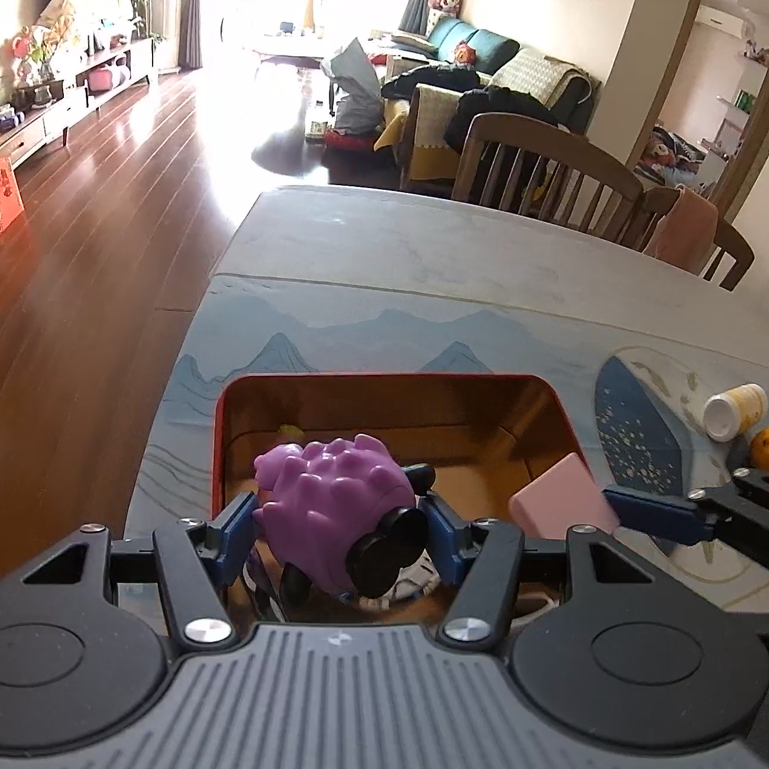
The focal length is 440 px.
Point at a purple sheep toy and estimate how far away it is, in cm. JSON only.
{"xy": [341, 519], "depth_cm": 11.8}
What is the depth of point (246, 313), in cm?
31.8
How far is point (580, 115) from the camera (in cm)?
149.9
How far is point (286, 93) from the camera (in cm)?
263.2
